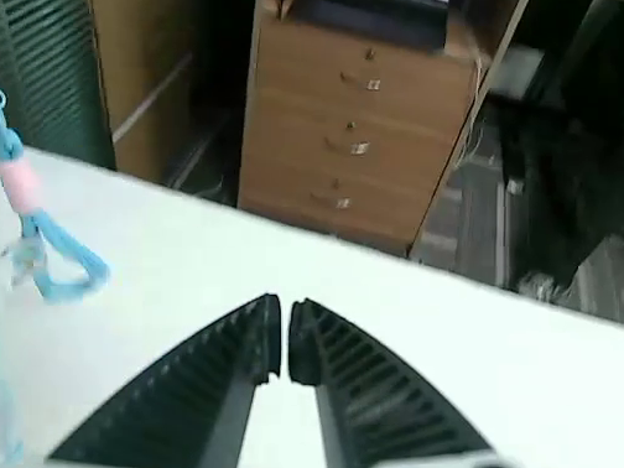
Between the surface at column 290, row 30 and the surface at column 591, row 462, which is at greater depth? My answer is the surface at column 290, row 30.
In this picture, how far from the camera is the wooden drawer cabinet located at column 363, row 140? Maybe 1.35 metres.
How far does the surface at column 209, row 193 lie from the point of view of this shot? It's about 1.72 metres away.
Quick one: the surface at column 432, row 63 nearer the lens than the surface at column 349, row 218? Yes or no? Yes.
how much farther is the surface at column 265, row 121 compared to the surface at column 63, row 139 0.21 metres.
